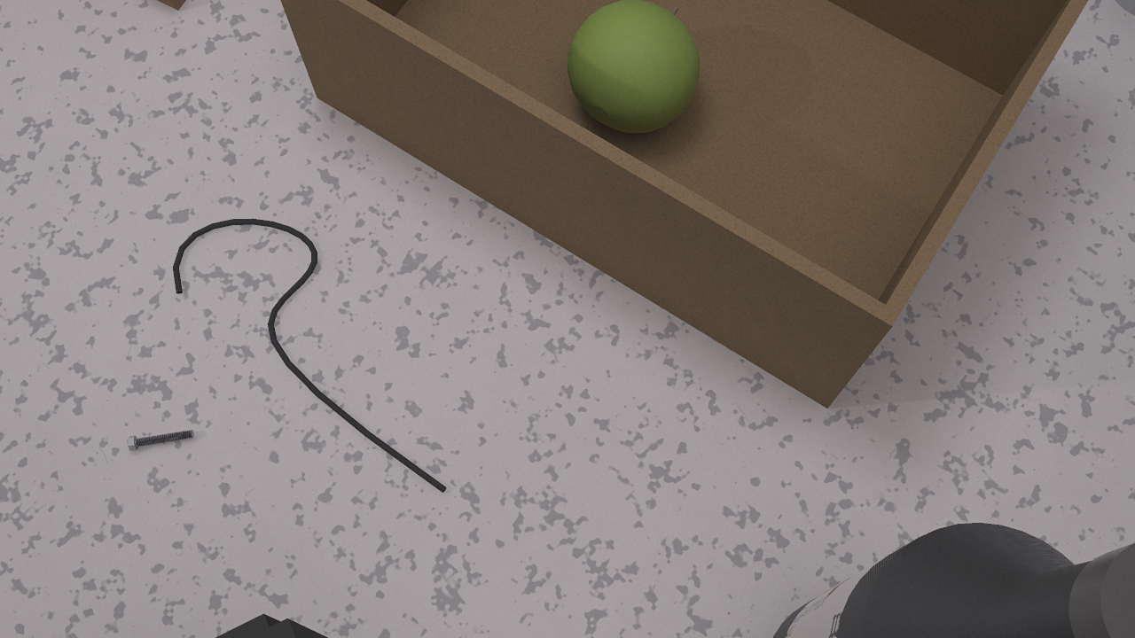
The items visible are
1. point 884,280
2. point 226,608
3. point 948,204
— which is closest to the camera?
point 948,204

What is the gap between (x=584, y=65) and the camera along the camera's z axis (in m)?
0.580

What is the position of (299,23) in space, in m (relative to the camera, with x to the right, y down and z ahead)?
(-0.122, -0.134, 0.561)

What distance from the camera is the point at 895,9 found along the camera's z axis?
0.625 m

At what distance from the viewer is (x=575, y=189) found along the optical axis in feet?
1.756

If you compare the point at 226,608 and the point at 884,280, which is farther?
the point at 884,280

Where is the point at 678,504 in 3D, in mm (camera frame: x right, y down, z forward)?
(51, 85, 565)

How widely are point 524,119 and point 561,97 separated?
0.429 feet

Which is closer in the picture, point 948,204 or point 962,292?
point 948,204

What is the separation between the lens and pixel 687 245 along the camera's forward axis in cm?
51.5

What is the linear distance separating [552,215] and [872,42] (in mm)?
202

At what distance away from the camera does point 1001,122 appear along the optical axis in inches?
19.52

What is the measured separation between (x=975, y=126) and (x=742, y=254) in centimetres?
20.6

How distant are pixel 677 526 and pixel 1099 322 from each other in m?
0.229

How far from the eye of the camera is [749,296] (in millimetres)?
522

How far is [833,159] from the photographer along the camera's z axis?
2.034 ft

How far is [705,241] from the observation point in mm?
502

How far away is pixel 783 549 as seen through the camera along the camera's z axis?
1.832ft

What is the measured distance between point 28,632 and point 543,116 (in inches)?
12.62

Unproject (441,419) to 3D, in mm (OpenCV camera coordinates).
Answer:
(-59, 47, 578)

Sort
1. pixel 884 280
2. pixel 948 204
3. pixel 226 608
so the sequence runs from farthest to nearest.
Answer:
pixel 884 280
pixel 226 608
pixel 948 204

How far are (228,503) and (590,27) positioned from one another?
0.911 feet

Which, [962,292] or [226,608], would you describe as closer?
[226,608]
